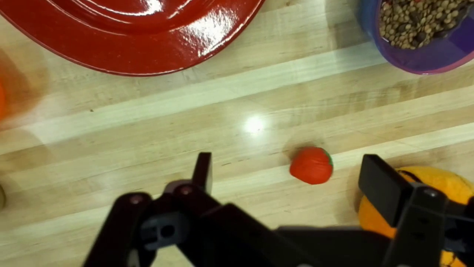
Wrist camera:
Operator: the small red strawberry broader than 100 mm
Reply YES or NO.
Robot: NO
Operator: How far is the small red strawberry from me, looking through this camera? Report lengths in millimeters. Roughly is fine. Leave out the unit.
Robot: 308
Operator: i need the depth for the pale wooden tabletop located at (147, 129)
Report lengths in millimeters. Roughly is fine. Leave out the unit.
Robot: 310
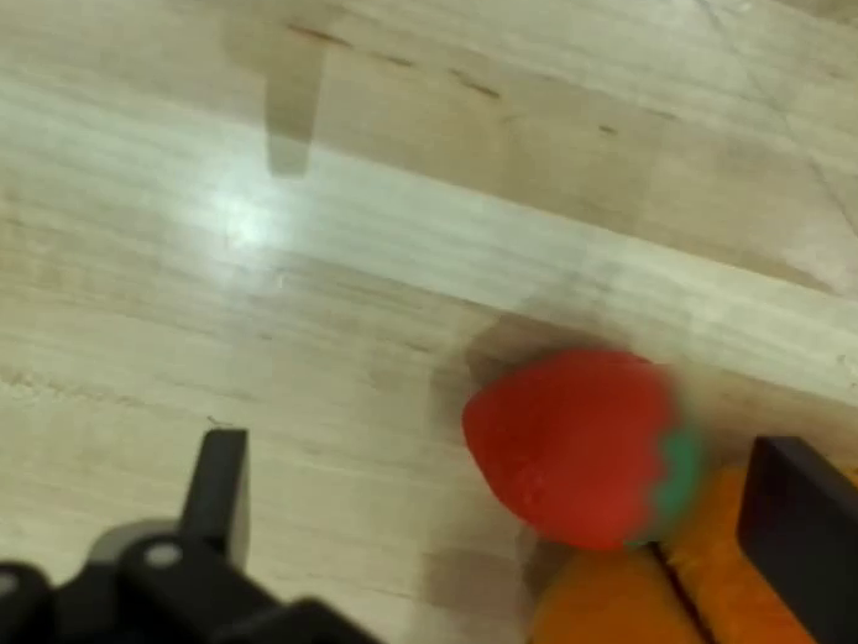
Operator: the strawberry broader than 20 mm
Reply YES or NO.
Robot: YES
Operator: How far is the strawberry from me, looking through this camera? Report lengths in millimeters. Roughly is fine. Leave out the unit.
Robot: 192
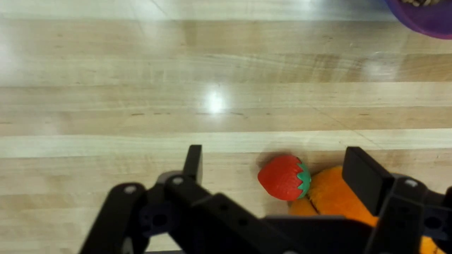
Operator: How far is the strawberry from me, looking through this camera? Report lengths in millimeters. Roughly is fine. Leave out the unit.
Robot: 247
